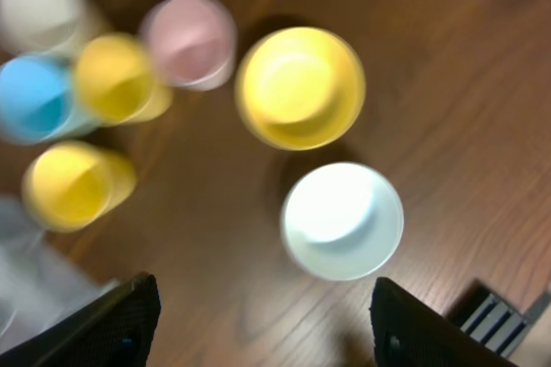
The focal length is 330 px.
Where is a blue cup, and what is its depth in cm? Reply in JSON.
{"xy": [33, 110], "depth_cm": 33.1}
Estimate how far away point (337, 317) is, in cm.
38.9
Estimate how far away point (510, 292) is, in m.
0.375
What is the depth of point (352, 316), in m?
0.388
